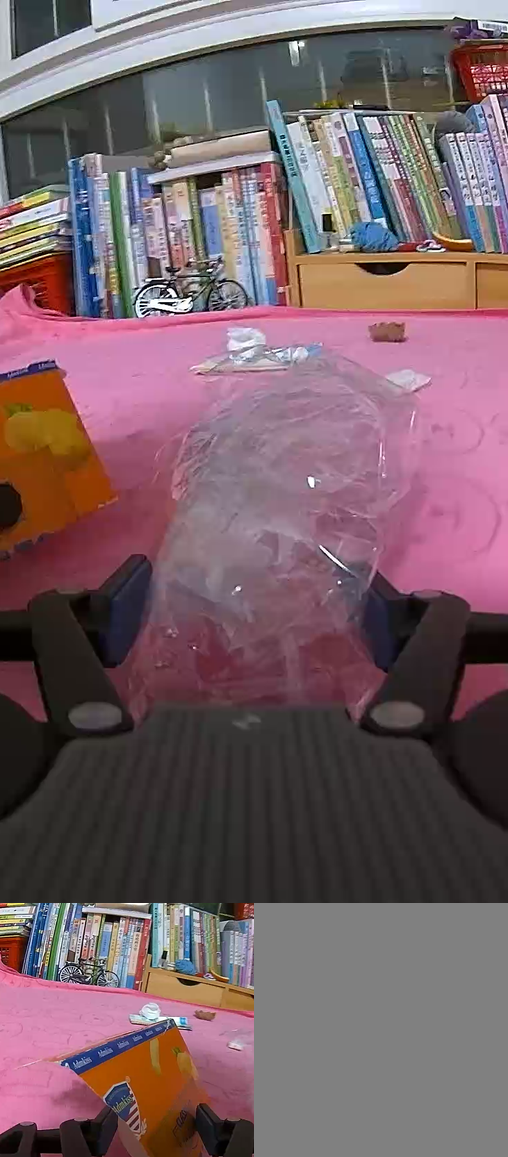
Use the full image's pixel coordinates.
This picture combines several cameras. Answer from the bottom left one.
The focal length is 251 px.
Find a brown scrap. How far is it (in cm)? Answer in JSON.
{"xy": [205, 1015], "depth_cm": 58.2}
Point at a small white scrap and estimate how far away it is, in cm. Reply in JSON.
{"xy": [235, 1045], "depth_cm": 43.4}
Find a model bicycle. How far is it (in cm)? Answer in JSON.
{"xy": [89, 973], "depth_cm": 68.9}
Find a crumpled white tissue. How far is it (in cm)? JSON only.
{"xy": [150, 1010], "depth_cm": 47.9}
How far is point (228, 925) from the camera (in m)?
0.699
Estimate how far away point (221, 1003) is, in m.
0.753
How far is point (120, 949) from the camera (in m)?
0.693
